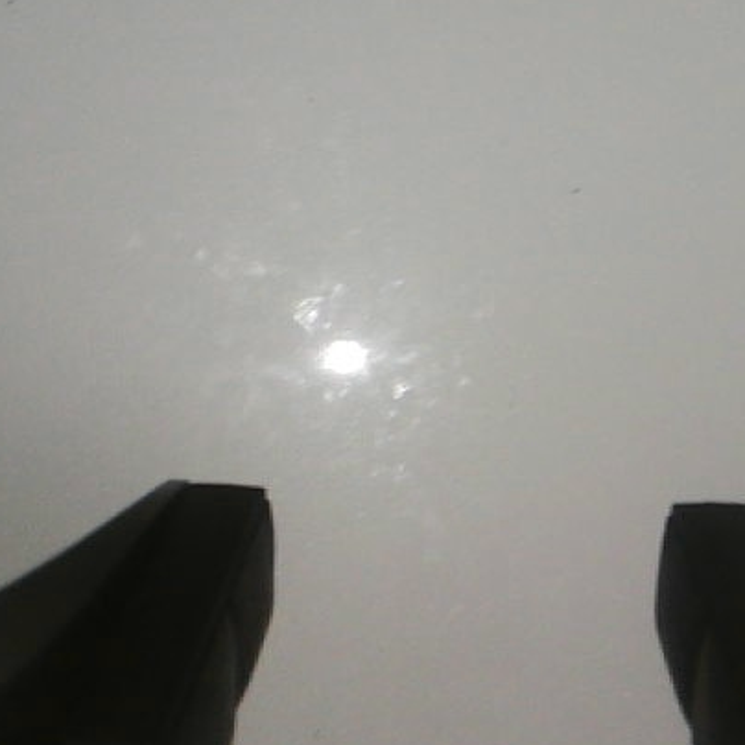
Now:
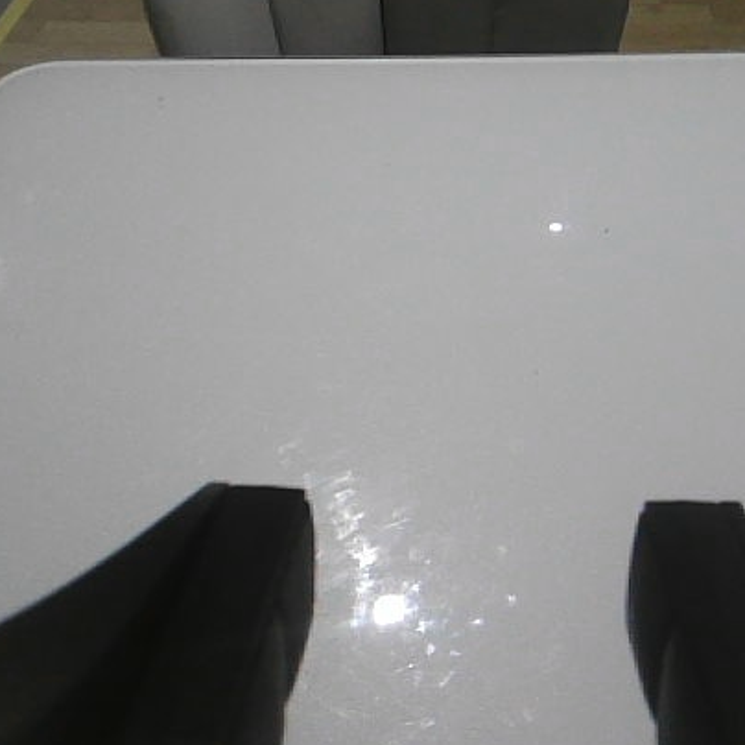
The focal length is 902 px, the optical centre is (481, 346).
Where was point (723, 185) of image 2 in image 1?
[711, 108]
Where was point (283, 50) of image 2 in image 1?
out of view
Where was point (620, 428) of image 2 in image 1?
[601, 475]
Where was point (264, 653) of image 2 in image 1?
on the gripper
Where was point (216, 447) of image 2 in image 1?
hidden
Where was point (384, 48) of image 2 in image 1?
out of view
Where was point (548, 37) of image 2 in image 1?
out of view
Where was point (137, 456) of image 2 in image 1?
hidden
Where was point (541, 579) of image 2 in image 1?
[526, 677]
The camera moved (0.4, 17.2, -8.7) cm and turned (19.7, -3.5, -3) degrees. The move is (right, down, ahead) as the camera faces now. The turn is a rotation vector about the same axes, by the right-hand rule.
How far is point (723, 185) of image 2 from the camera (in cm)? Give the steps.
Same point in image 1: (711, 108)
Lens distortion: small
Corrected for the turn = (711, 108) rotated by (-19.7, 3.5, 3) degrees = (768, 436)
Shift in y = 436 - 185 = 251 px
Pixels from centre = 436 - 346 = 90 px
Depth = (focal length * move down - pixels from centre * move ahead) / shift = (902 * 17.2 - 90 * (-8.7)) / 251 = (15514.4 - (-783)) / 251 = 16297.4 / 251 = 64.9 cm
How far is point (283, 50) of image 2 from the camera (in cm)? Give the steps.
Same point in image 1: out of view, so can't triangulate
Estimated depth: about 101.1 cm
